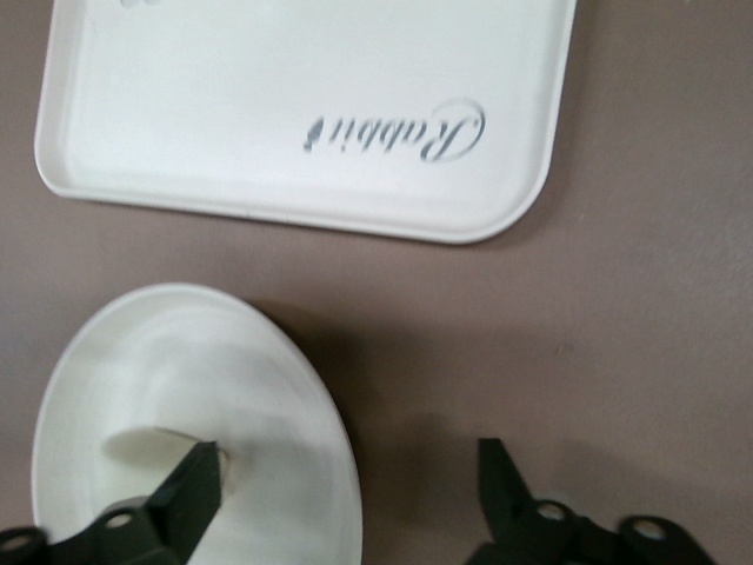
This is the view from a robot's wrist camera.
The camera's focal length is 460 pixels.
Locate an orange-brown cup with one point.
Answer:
I can't answer that: there isn't an orange-brown cup in the photo.
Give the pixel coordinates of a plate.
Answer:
200,377
